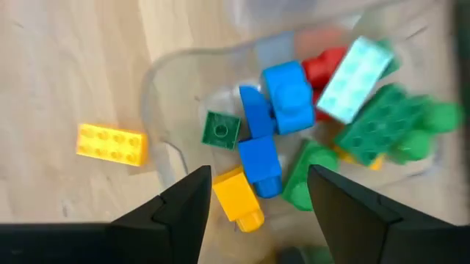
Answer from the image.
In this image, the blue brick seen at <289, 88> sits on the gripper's right.
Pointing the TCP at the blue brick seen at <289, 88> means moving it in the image up.
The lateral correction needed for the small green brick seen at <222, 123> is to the left.
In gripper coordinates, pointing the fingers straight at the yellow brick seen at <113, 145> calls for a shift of 132 mm to the left and 37 mm down.
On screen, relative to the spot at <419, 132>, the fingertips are lower.
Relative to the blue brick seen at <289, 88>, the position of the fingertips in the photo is lower.
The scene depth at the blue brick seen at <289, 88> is 190 mm.
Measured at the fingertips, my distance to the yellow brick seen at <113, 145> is 180 mm.
